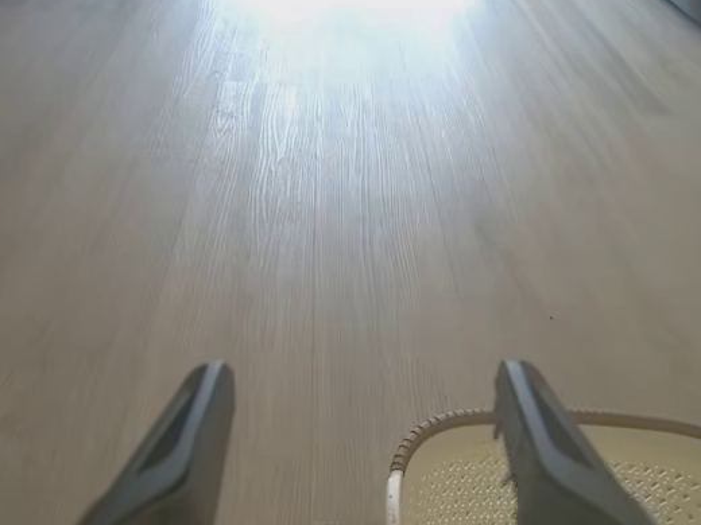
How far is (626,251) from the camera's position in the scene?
922mm

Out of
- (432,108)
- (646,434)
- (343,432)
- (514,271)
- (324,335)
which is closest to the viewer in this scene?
(646,434)

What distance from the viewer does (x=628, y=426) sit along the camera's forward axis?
1.630ft

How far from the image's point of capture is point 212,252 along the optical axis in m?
0.850

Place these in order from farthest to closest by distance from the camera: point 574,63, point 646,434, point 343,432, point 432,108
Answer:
point 574,63 > point 432,108 > point 343,432 > point 646,434

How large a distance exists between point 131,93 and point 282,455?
78.5cm

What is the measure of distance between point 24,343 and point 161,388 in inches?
6.38

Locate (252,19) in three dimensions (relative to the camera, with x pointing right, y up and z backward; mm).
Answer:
(-215, 532, -1473)

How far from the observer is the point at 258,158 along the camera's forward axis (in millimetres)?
1034

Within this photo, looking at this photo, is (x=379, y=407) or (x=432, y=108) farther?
(x=432, y=108)

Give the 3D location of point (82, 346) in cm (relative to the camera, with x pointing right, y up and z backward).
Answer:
(-28.8, -9.1, -71.2)

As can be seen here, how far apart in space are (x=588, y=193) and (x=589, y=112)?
0.300 m

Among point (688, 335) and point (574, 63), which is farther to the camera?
point (574, 63)

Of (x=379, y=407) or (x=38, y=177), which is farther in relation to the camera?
(x=38, y=177)

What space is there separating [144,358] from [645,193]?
80.6cm

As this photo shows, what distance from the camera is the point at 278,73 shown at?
127.9 cm

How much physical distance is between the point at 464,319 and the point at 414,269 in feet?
0.345

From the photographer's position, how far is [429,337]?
76.5cm

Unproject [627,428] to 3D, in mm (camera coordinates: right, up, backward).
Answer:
(217, -131, -499)

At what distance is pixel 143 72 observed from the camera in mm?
1234

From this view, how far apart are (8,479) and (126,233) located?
0.364 meters

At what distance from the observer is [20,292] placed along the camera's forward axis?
0.770m

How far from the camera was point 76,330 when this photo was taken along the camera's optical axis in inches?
28.72
